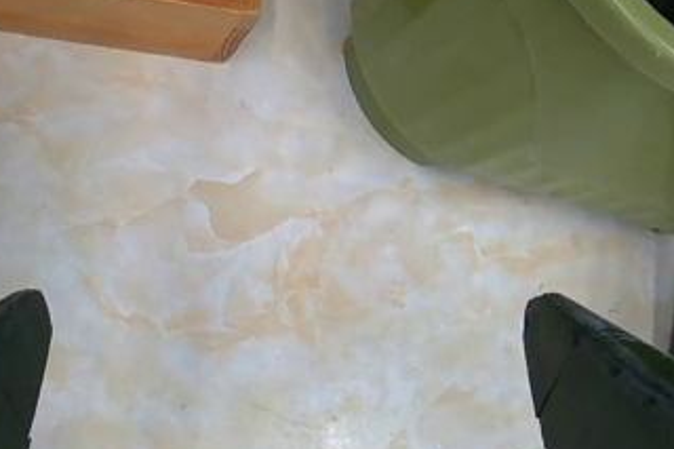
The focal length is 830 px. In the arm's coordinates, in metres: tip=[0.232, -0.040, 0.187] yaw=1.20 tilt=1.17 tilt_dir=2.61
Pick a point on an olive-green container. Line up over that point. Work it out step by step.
Olive-green container: pixel (508, 60)
Spot straight below the gripper: (138, 380)
Offset right in the image: about 0.095 m
Offset up in the image: about 0.093 m
Image right, in the arm's axes = (cos(yaw), sin(yaw)) = (cos(1.20), sin(1.20)) = (0.362, 0.932)
Image up, in the arm's axes = (-sin(yaw), cos(yaw)) = (-0.932, 0.362)
Move = offset right * image right + offset up * image up = 0.095 * (0.362, 0.932) + 0.093 * (-0.932, 0.362) = (-0.052, 0.122) m
New position = tip + move = (0.232, -0.040) + (-0.052, 0.122) = (0.180, 0.082) m
Length of the move = sqrt((-0.052)^2 + 0.122^2) = 0.133 m
Lined up before the move (within 0.02 m)? 0.133 >= 0.02, so no
